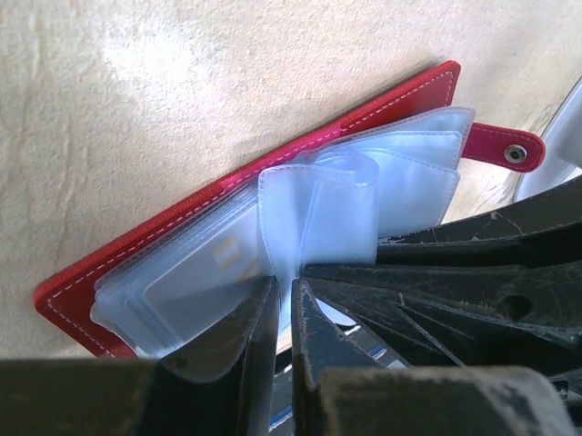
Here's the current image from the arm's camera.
<question>Give me the depth of the spot at pixel <60, 185>. Give it in m.</question>
<answer>Maybe 0.090 m.</answer>
<question>For this image, is the spot at pixel <562, 317> less than 0.17 m away from the camera? Yes or no?</question>
<answer>yes</answer>
<question>What's the distance to the spot at pixel <80, 108> from the camera position, in m?</question>
<answer>I'd estimate 0.083 m.</answer>
<question>What's the depth of the spot at pixel <181, 213> in this frame, in m?</question>
<answer>0.113 m.</answer>
